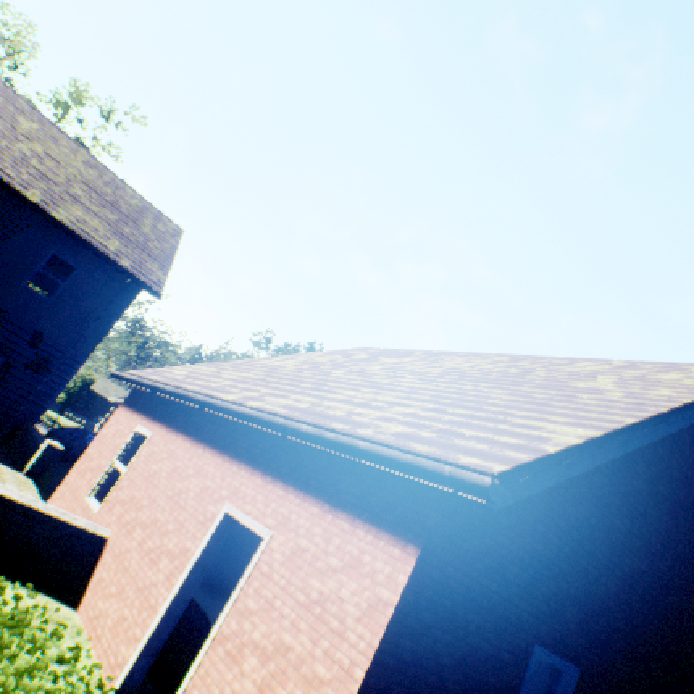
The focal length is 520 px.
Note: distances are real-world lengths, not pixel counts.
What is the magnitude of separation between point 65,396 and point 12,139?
39019 mm

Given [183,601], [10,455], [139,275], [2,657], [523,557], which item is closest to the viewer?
[523,557]

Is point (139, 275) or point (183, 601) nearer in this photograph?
point (183, 601)

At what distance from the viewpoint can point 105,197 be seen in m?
22.6

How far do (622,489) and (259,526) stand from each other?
4331mm

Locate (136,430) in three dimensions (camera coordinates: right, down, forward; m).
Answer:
(-4.11, 1.65, 10.70)

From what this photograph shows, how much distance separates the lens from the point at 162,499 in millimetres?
8021

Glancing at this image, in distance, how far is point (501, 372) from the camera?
9.23m

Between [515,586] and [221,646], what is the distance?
9.47 ft

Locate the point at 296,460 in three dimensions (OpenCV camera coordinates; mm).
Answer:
(-565, 1335, 6158)

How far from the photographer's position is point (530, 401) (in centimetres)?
635

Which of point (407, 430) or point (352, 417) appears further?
point (352, 417)

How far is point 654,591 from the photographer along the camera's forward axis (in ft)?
21.8

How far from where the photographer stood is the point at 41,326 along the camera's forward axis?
62.1ft

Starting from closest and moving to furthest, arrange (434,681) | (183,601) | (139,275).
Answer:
(434,681) < (183,601) < (139,275)

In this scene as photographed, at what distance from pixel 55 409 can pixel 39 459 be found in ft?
217

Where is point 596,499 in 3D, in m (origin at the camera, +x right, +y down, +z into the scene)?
(2.88, 1.76, 5.72)

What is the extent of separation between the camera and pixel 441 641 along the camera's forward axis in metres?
4.33

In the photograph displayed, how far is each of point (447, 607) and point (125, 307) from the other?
18846 mm

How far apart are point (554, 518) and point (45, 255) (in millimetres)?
19201

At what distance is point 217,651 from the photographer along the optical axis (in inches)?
204

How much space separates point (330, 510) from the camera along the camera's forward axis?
522 centimetres

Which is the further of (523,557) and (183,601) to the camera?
(183,601)
